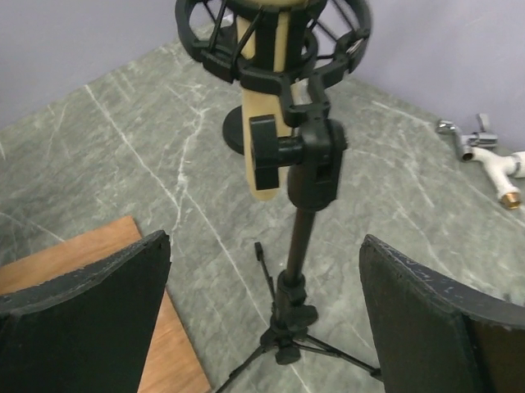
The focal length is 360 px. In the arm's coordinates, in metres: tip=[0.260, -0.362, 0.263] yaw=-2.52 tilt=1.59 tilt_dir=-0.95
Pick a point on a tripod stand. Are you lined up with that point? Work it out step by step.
Tripod stand: at (312, 149)
Spot straight below the gripper: (255, 383)
Gap right in the picture ≈ 0.015 m
Gap up in the picture ≈ 0.010 m
Picture right, in the arm's axes = (cos(yaw), sin(yaw)) = (cos(-2.52), sin(-2.52)) = (-0.813, -0.582)
Picture up, in the arm's axes = (-sin(yaw), cos(yaw)) = (0.582, -0.813)
Move = gap right × picture right + gap up × picture up = 0.015 × (-0.813, -0.582) + 0.010 × (0.582, -0.813) = (-0.006, -0.017) m
Target = tip + move = (0.260, -0.362) + (-0.006, -0.017) = (0.254, -0.379) m
Length of the move = √((-0.006)² + (-0.017)²) = 0.018 m
Lined up (within 0.02 m)? 0.018 < 0.02, so yes
